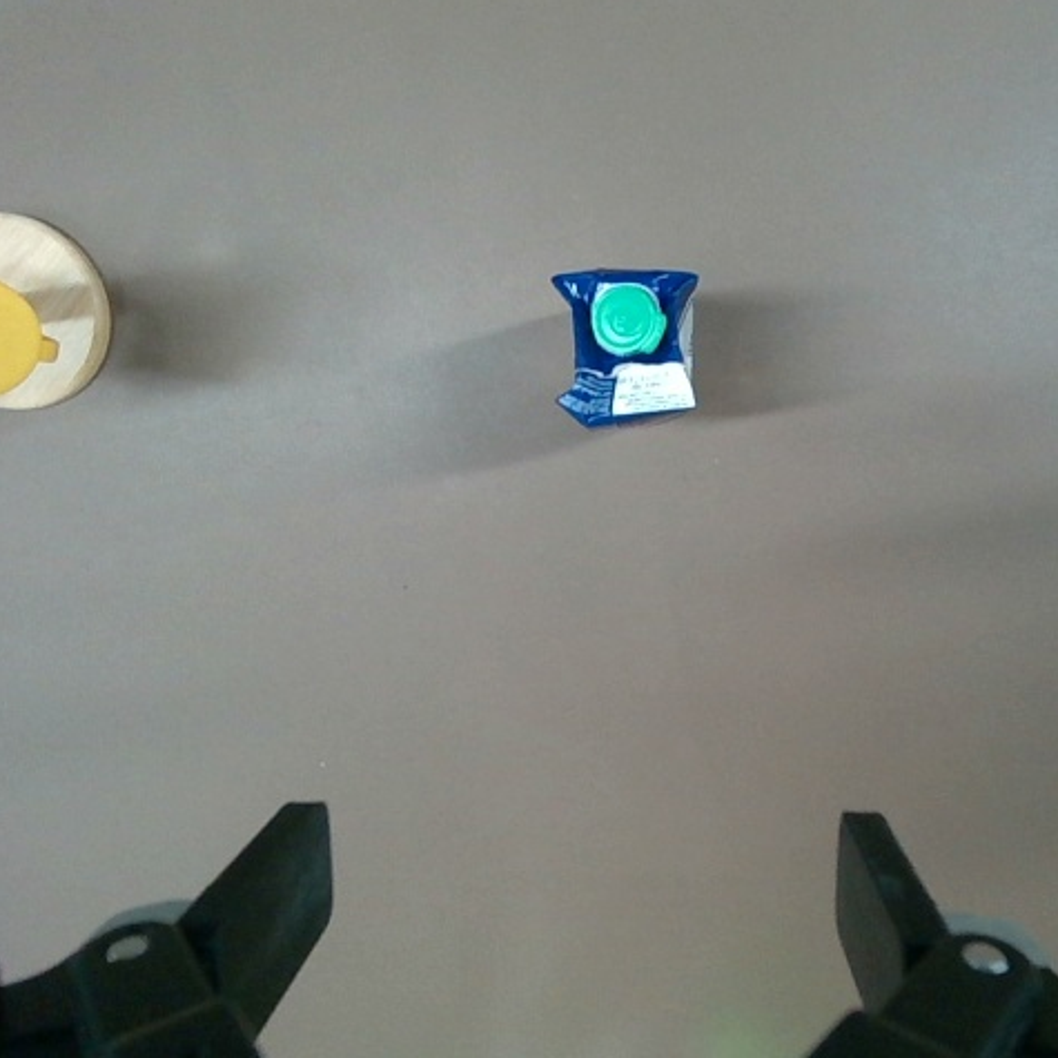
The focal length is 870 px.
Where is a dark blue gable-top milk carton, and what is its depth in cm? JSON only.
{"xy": [629, 312], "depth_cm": 39.3}
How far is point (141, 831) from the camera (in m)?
0.656
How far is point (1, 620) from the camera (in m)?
0.628
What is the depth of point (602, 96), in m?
0.562
